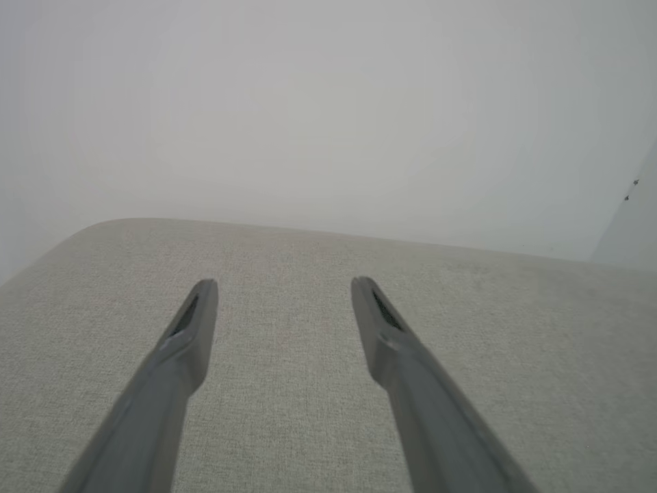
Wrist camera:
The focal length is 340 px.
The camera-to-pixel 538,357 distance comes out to 12 inches.
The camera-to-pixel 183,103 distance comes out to 23 inches.
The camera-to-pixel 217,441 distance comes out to 8 inches.
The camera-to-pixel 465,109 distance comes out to 25 inches.
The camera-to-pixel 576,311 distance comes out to 15 inches.
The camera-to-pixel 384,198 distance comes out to 28 inches.
